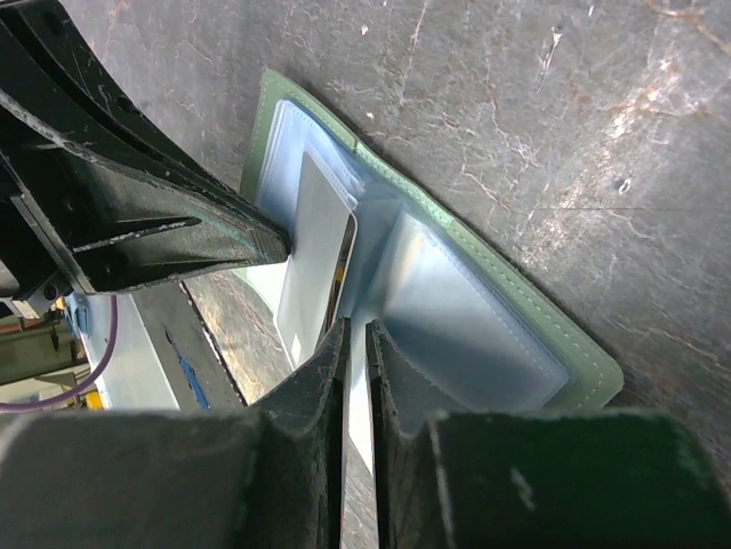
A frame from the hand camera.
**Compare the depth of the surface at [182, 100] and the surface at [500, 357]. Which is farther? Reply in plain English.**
the surface at [182, 100]

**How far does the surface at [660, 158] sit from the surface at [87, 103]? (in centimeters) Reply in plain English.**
It's about 17.7 cm.

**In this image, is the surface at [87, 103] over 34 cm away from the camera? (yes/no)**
no

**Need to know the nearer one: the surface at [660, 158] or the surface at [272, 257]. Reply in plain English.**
The surface at [660, 158].

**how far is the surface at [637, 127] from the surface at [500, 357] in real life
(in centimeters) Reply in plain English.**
Best guess: 6.0 cm.

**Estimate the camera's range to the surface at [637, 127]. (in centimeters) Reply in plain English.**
Its depth is about 8.8 cm.

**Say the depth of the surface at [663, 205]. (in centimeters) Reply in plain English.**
About 8.7 cm from the camera.

